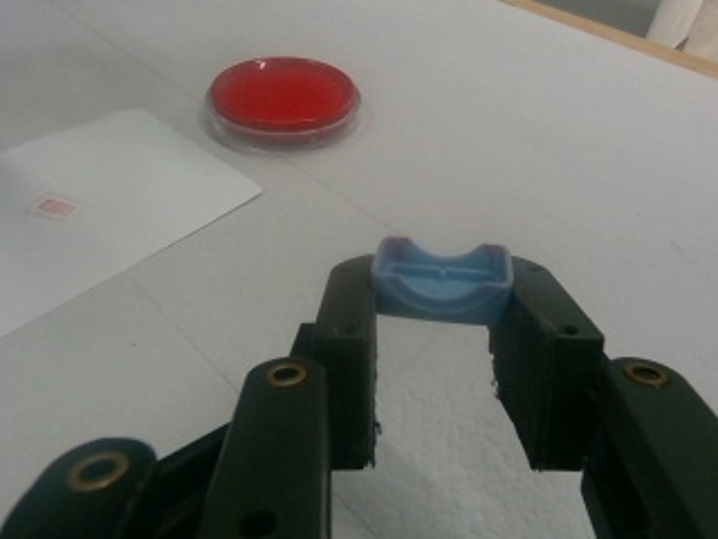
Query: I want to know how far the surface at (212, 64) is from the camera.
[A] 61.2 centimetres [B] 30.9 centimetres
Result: B
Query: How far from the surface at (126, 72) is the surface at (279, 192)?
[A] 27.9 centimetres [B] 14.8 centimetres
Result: B
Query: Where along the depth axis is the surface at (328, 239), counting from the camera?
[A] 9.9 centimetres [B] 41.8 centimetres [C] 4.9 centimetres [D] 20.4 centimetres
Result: D
